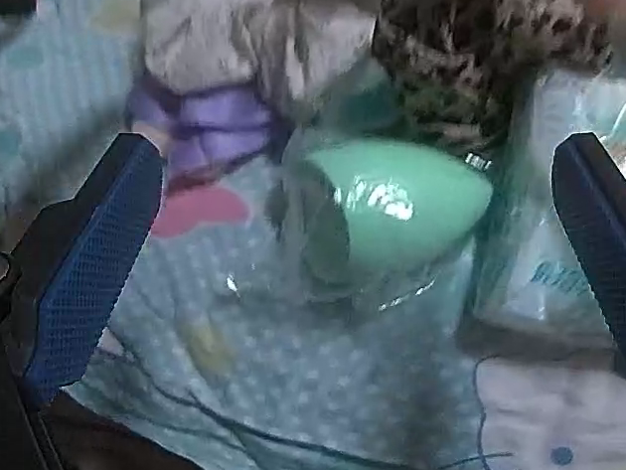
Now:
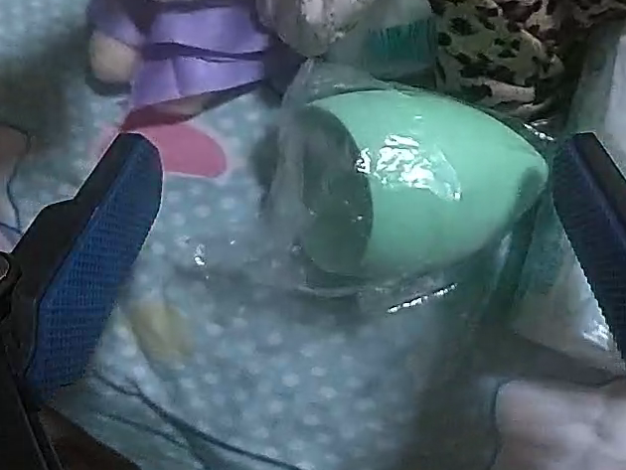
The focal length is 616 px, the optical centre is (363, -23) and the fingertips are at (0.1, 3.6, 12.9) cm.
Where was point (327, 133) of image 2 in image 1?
[314, 178]
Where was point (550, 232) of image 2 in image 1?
[498, 236]
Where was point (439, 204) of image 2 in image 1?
[396, 221]
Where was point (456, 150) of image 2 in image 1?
[410, 180]
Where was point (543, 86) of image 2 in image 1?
[487, 124]
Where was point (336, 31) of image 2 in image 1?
[315, 102]
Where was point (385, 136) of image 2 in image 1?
[354, 175]
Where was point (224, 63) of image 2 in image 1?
[238, 135]
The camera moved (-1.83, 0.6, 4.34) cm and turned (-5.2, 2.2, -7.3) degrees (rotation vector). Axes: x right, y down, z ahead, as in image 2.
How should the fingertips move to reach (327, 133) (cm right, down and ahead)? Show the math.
Same point in image 1: (314, 178)
Lens distortion: small
With the camera's turn undone = (314, 178) rotated by (5.2, -2.2, 7.3) degrees = (270, 110)
Parallax in x = 270 - 327 = -57 px
Pixels from centre = 270 - 363 = -93 px
Depth = (focal length · move right - pixels from centre · move ahead) / parallax = (616 · (-1.83) - (-93) · 4.34) / (-57) = (-1127.28 - (-403.62)) / (-57) = -723.66 / (-57) = 12.7 cm
Right of the camera = (x - centre x) · depth / focal length = (327 - 363) · 12.7 / 616 = -0.7 cm
Down from the camera = (y - centre y) · depth / focal length = (133 - (-23)) · 12.7 / 616 = 3.2 cm
From the fingertips = (right, down, depth) - fingertips = (-0.7, 3.2, 12.7) - (0.1, 3.6, 12.9) = (-0.8, -0.4, -0.2) cm
Would the fingertips close on that exact spot? yes
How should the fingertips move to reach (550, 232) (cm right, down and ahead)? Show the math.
Same point in image 1: (498, 236)
Lens distortion: significant, but it mostly cancels in the depth
With the camera's turn undone = (498, 236) rotated by (5.2, -2.2, 7.3) degrees = (440, 184)
Parallax in x = 440 - 550 = -110 px
Pixels from centre = 440 - 363 = 77 px
Depth = (focal length · move right - pixels from centre · move ahead) / parallax = (616 · (-1.83) - 77 · 4.34) / (-110) = (-1127.28 - 334.18) / (-110) = -1461.46 / (-110) = 13.3 cm
Right of the camera ≈ 4.5 cm
Down from the camera ≈ 6.1 cm
From the fingertips = (right, down, depth) - fingertips = (4.5, 6.1, 13.3) - (0.1, 3.6, 12.9) = (4.4, 2.5, 0.4) cm
Would the fingertips close on that exact spot? no
